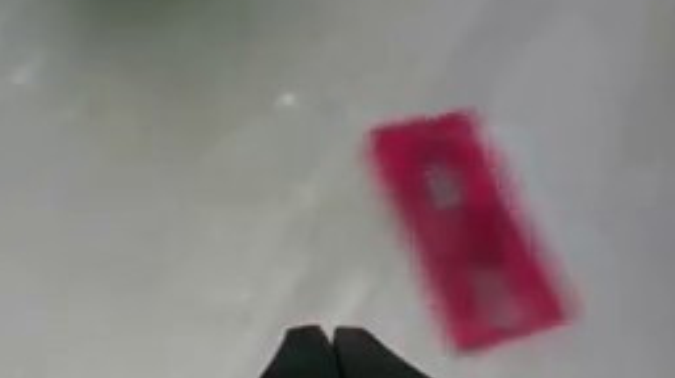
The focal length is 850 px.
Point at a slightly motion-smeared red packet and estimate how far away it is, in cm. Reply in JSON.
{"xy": [495, 297], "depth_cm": 35.8}
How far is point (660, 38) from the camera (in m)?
0.412
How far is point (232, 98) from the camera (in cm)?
41.9
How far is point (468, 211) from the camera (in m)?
0.375
